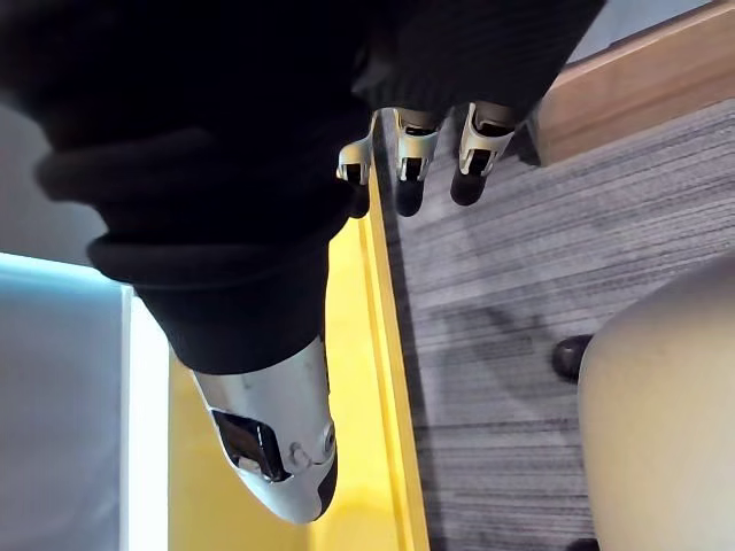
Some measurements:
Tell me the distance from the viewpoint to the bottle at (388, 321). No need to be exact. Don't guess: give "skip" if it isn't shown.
skip
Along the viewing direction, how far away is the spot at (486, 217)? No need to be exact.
62 centimetres
